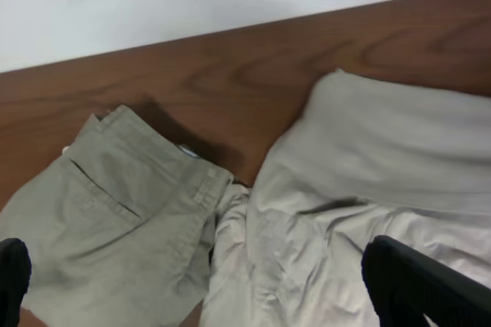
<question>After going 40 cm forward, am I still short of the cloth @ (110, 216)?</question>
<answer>no</answer>
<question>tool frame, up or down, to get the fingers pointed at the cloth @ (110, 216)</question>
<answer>Move the gripper down.</answer>
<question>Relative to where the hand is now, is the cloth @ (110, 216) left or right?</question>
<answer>Pretty sure it's left.</answer>
